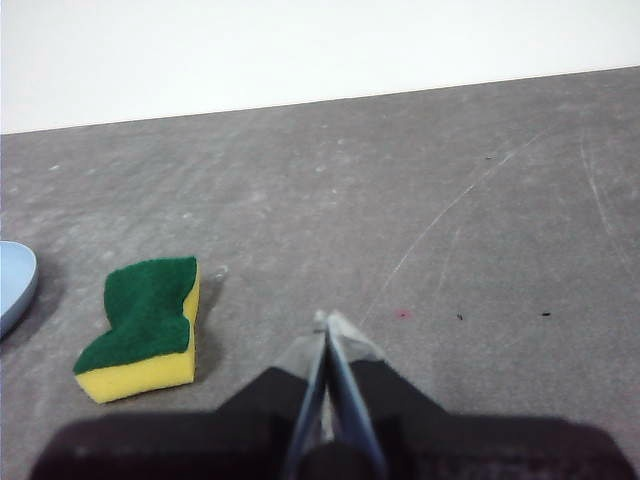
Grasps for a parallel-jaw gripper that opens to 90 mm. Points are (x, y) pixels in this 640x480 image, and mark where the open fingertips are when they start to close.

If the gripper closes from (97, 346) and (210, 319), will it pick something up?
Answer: Yes

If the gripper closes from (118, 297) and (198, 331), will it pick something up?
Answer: No

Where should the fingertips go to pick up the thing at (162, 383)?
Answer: [[94, 325], [217, 301]]

